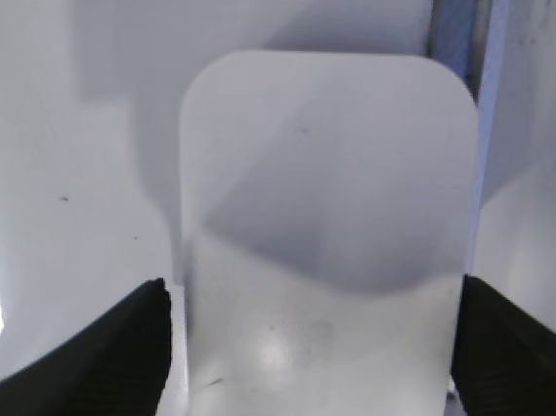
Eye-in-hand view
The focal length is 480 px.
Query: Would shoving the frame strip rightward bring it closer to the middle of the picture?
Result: no
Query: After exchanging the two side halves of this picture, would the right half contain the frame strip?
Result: no
